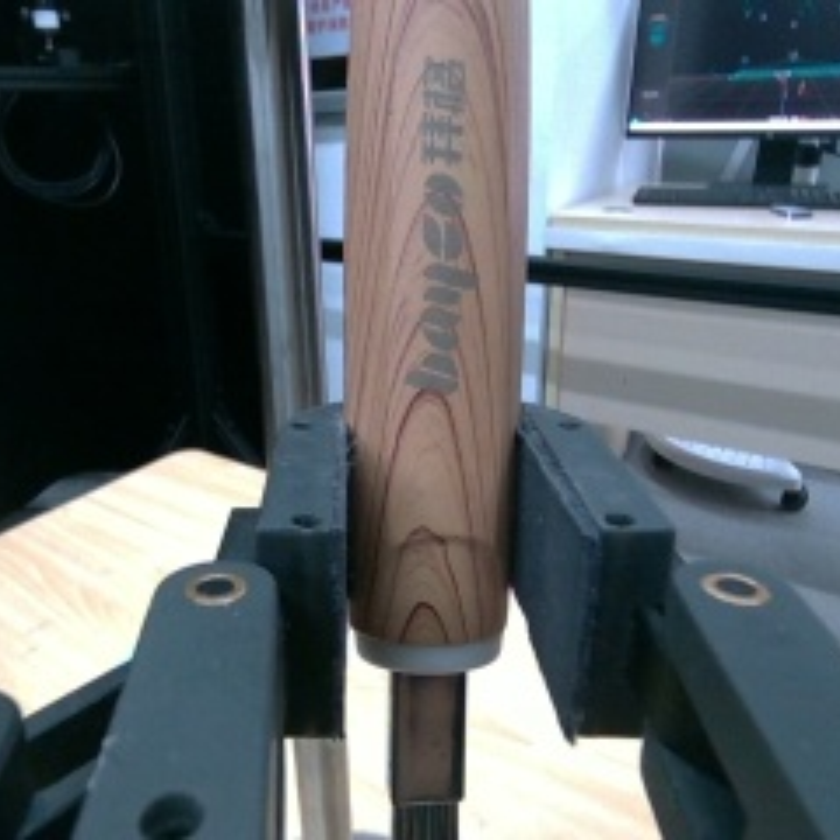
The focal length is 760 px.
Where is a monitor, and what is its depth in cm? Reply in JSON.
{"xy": [782, 71], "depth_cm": 149.6}
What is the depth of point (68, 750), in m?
0.066
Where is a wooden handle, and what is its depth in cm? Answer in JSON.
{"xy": [439, 50], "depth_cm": 9.1}
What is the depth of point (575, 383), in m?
1.580
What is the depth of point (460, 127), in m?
0.093
